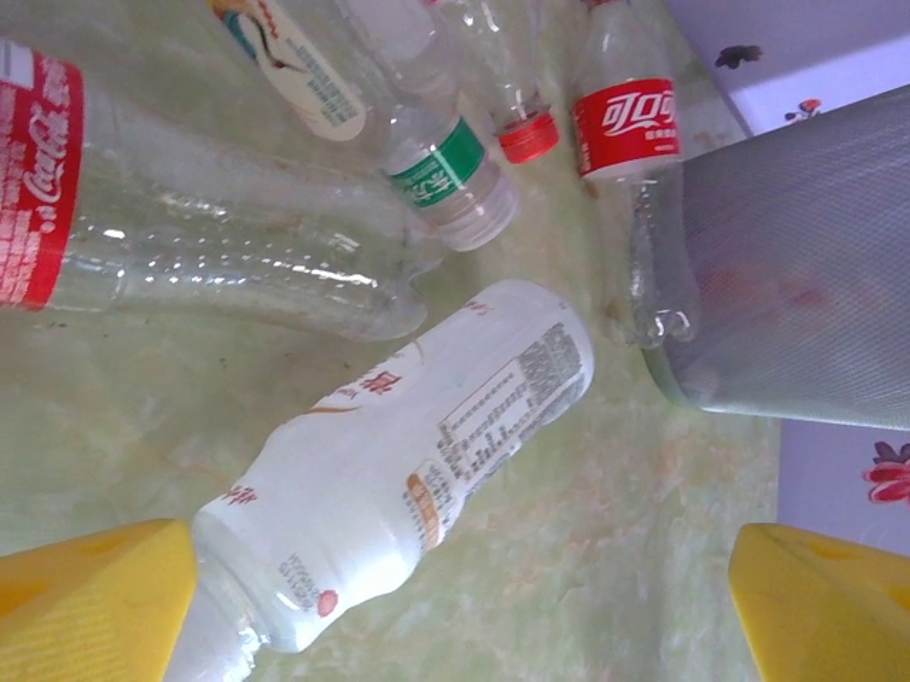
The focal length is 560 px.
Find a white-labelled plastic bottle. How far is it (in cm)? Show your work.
Position in the image: (361, 483)
Opposite edges: (293, 421), (428, 549)
Apparent size = sqrt((428 - 293)**2 + (549 - 421)**2) = 186 px
Actual size ~ 6.1 cm
Distance from the camera = focal length * actual size / apparent size = 560 * 6.1 / 186 = 18.4 cm
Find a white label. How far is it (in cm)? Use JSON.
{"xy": [263, 29], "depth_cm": 18.4}
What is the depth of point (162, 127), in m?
0.141
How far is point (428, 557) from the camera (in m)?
0.266
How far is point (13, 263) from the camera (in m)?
0.117
